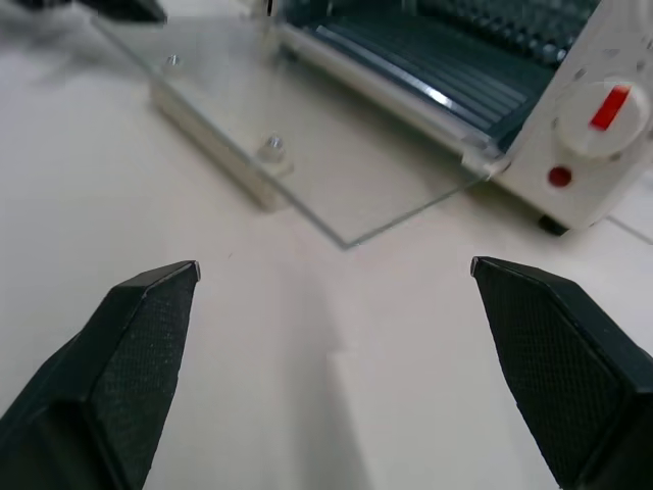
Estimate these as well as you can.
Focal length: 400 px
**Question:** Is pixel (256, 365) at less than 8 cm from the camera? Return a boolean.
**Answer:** false

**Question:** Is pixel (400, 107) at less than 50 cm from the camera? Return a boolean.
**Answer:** true

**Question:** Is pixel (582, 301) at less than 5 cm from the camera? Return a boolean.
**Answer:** false

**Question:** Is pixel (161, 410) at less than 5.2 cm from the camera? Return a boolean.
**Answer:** false

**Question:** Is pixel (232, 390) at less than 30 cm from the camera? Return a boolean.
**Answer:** true

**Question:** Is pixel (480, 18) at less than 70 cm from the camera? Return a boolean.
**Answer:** true

